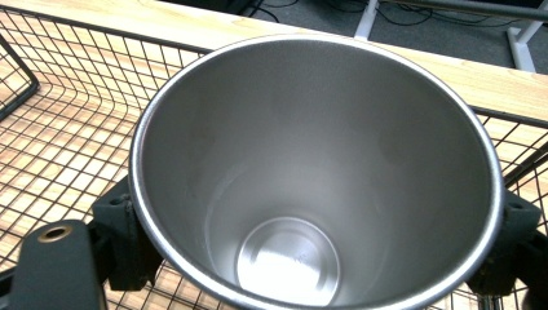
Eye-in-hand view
**Question:** i need the depth for the spot at pixel column 100, row 163
A: 36.7 centimeters
B: 20.2 centimeters
**Answer:** B

**Question:** i need the depth for the spot at pixel column 531, row 128
A: 15.3 centimeters
B: 22.9 centimeters
C: 10.2 centimeters
**Answer:** B

**Question:** i need the depth for the spot at pixel column 526, row 193
A: 8.5 centimeters
B: 12.9 centimeters
C: 19.5 centimeters
**Answer:** C

**Question:** i need the depth for the spot at pixel column 207, row 21
A: 78.1 centimeters
B: 49.8 centimeters
C: 31.7 centimeters
**Answer:** C

